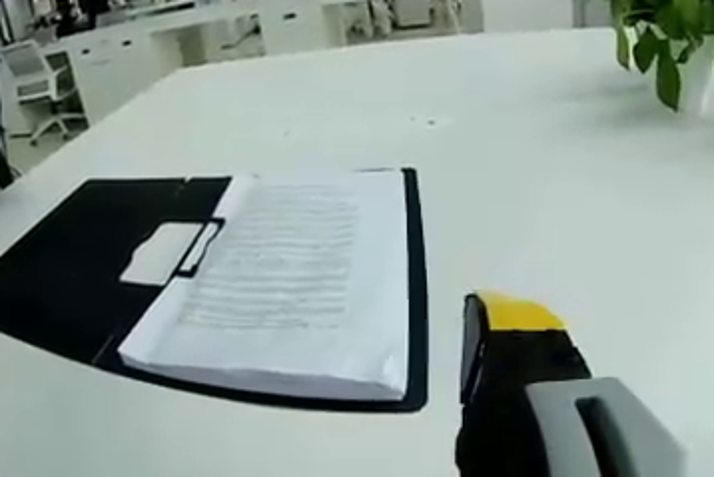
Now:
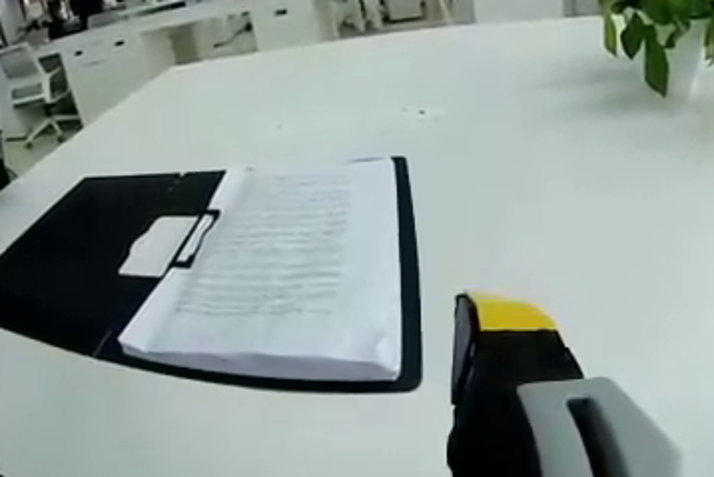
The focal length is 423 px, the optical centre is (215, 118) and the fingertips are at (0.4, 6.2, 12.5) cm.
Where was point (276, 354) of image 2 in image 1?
[280, 370]
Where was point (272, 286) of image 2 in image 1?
[276, 299]
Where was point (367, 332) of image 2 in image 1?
[374, 350]
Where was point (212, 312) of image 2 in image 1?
[215, 324]
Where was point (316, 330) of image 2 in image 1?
[322, 346]
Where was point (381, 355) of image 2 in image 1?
[387, 374]
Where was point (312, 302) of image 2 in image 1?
[318, 317]
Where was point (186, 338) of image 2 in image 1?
[188, 350]
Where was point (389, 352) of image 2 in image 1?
[396, 371]
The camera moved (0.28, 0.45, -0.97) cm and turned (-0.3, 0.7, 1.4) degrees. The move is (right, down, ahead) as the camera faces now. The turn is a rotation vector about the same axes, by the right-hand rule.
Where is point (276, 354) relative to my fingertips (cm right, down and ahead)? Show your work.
Match in image 1: (280, 370)
Lens distortion: too large to triangulate
Depth by eye ~ 25.7 cm
Right of the camera ~ 4.2 cm
Down from the camera ~ 16.3 cm
From the fingertips = (right, down, depth) - fingertips = (4.2, 16.3, 25.7) - (0.4, 6.2, 12.5) = (3.8, 10.1, 13.2) cm
Between the fingers? no
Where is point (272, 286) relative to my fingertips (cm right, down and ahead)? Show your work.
Match in image 1: (276, 299)
Lens distortion: small
Corrected for the turn = (276, 299) rotated by (0.3, -0.7, -1.4) degrees = (275, 295)
Parallax in y = 295 - 286 = 9 px, too small to triangulate
Depth by eye ~ 32.7 cm
Right of the camera ~ 4.7 cm
Down from the camera ~ 13.9 cm
From the fingertips = (right, down, depth) - fingertips = (4.7, 13.9, 32.7) - (0.4, 6.2, 12.5) = (4.3, 7.7, 20.2) cm
Between the fingers? no
